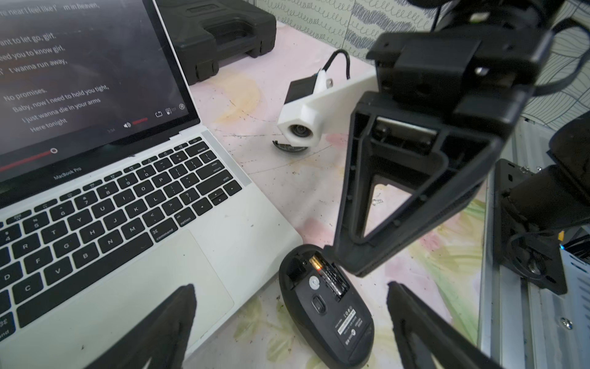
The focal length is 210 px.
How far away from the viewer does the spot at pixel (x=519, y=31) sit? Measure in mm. Somewhere near 72 millimeters.
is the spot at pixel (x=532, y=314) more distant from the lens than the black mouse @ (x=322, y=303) yes
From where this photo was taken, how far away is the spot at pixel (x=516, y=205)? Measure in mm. About 282 millimeters from the camera.
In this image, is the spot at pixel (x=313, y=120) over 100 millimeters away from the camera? yes
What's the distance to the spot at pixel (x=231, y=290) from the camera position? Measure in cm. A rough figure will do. Estimated at 19 centimeters.
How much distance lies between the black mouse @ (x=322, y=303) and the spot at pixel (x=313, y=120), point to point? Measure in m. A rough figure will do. Roughly 0.14 meters in a straight line.
